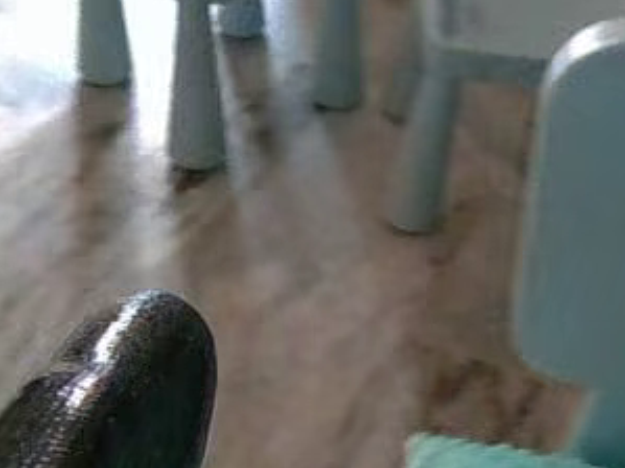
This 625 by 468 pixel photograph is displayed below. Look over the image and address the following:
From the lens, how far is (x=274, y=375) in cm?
101.5

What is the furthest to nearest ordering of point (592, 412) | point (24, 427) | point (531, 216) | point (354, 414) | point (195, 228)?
1. point (195, 228)
2. point (354, 414)
3. point (592, 412)
4. point (531, 216)
5. point (24, 427)

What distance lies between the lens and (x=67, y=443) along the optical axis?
71 millimetres

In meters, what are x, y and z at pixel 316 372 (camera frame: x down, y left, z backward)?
(0.167, -0.006, -1.020)

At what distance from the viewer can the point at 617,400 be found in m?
0.43

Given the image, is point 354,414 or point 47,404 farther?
point 354,414

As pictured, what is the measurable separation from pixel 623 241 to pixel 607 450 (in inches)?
5.78

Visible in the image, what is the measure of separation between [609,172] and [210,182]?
3.099 ft

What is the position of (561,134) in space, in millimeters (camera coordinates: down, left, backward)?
(-42, -105, -352)

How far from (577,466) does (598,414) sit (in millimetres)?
35

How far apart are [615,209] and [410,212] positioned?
809 mm

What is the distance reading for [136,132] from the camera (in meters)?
1.33

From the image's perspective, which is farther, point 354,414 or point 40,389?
point 354,414

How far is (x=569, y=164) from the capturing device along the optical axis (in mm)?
358

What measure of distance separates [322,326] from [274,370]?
90 millimetres

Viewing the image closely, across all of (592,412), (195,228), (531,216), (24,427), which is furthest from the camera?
(195,228)

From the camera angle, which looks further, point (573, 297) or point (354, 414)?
point (354, 414)

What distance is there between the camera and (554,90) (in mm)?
349

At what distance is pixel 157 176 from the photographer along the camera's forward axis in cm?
125.9

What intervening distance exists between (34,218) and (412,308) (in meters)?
0.52

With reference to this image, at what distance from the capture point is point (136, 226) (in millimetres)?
1187

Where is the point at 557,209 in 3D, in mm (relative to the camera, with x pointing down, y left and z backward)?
(-11, -109, -372)

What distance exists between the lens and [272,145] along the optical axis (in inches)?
52.16
